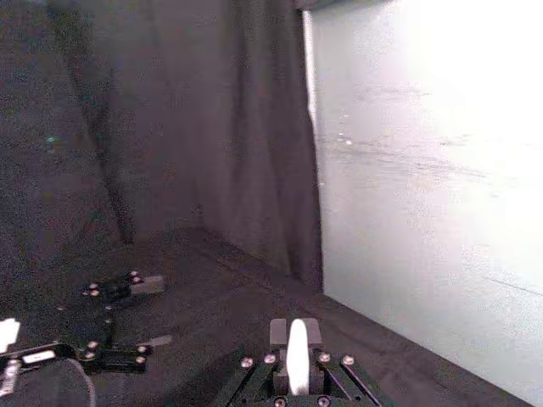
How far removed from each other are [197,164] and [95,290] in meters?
0.495

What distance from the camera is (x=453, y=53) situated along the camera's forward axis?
1.834ft

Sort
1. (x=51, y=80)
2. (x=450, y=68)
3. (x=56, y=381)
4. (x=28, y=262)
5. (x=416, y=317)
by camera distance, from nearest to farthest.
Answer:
(x=56, y=381)
(x=450, y=68)
(x=51, y=80)
(x=28, y=262)
(x=416, y=317)

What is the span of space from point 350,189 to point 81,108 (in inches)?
23.98

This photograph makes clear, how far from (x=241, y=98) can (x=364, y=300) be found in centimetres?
59.7

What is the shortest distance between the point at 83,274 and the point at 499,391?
690 millimetres

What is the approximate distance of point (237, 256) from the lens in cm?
67.6

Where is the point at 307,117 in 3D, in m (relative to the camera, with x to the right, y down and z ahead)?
(0.088, -0.209, 0.805)

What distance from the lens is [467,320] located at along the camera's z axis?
67.2cm

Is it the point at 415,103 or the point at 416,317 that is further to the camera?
the point at 416,317

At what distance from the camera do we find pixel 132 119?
0.713 metres

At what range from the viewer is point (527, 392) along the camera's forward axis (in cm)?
62.2

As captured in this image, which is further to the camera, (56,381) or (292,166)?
(292,166)

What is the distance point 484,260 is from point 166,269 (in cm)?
60.1

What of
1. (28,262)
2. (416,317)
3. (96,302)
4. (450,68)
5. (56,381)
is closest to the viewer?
(96,302)

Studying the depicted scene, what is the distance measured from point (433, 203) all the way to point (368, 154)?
0.566 feet

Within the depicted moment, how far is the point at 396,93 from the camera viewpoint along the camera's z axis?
655mm

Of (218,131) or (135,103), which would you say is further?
(218,131)

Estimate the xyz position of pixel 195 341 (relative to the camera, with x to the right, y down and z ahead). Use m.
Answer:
(-0.102, 0.186, 0.451)

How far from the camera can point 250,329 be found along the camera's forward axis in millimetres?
465

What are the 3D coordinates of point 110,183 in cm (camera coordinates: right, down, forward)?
(-35.0, -4.5, 72.6)

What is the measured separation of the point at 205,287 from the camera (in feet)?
1.895

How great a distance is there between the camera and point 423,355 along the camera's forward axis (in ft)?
1.272
